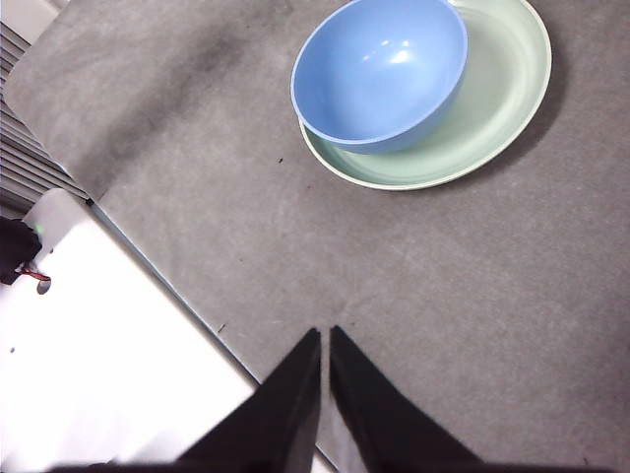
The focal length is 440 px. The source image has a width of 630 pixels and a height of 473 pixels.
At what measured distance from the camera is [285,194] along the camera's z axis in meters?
0.396

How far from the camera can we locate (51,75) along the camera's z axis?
60.5 cm

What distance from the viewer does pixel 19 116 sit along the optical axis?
598mm

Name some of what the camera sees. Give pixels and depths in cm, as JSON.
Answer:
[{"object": "bowl", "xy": [379, 72], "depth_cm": 39.1}]

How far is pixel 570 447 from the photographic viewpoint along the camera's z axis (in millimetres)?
259

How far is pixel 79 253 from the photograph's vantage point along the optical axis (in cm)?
46.3

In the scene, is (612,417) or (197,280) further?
(197,280)

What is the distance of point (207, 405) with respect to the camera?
0.351 metres

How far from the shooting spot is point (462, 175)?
327 millimetres

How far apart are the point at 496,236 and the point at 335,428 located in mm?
176

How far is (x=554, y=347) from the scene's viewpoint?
28.0cm

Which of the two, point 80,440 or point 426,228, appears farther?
point 80,440

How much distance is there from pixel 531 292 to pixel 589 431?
86mm

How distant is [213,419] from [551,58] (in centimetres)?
38.5

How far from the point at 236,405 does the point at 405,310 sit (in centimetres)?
14.8

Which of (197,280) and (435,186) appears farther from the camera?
(197,280)

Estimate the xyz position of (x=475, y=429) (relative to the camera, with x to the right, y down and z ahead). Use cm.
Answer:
(9.6, 12.2, 28.0)

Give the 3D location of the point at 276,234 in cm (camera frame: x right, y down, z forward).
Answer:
(-4.1, -0.1, 38.4)
